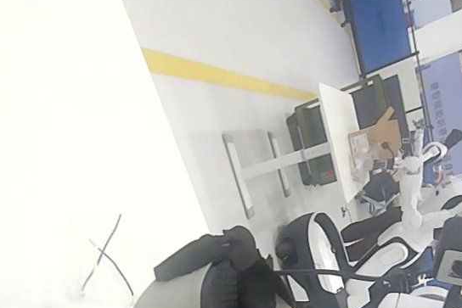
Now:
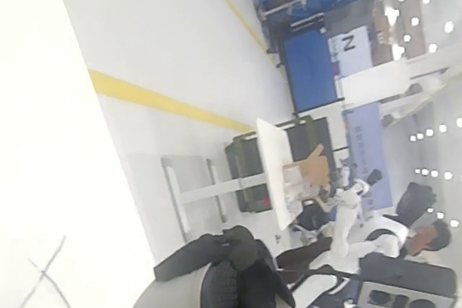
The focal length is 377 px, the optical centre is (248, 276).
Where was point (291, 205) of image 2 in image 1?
[358, 175]
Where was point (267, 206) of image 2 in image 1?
[332, 178]
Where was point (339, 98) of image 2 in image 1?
[412, 52]
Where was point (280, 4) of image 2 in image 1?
out of view
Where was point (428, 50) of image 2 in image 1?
out of view
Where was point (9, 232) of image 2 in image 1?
[70, 214]
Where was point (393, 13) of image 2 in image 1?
out of view
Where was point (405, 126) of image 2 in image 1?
out of view
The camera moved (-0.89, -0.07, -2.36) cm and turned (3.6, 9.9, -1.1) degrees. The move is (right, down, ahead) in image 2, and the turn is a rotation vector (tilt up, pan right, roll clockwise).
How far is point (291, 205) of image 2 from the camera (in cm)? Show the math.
Same point in image 1: (358, 175)
Lens distortion: small
Without the rotation = (358, 175) rotated by (-3.6, -9.9, 1.1) degrees = (291, 204)
Disparity in y = 204 - 205 = -1 px, too small to triangulate
Estimated depth ~ 224.5 cm
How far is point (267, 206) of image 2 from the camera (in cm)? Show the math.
Same point in image 1: (332, 178)
Lens distortion: small
Without the rotation = (332, 178) rotated by (-3.6, -9.9, 1.1) degrees = (266, 206)
Disparity in x = 266 - 267 = -1 px, too small to triangulate
Estimated depth ~ 310.0 cm
